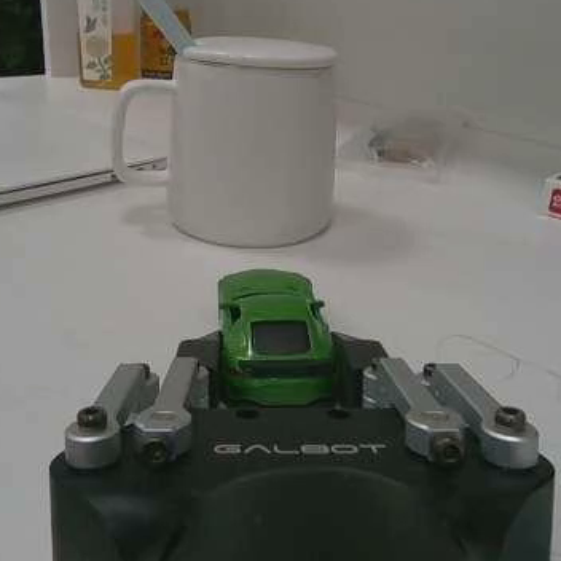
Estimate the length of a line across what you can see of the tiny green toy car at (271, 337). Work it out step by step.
True span ≈ 3.4 cm
Edges: (222, 340), (330, 335)
Span in the image = sqrt((330 - 222)^2 + (340 - 335)^2) = 108 px
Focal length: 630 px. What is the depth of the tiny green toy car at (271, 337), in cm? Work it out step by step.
Distance from the camera = focal length * true span / span in the image = 630 * 3.4 / 108 = 19.8 cm
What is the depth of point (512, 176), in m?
0.460
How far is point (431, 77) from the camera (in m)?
0.638
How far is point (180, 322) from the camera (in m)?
0.246
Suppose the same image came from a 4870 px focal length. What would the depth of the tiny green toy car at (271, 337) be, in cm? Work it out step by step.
Distance from the camera = focal length * true span / span in the image = 4870 * 3.4 / 108 = 153.3 cm
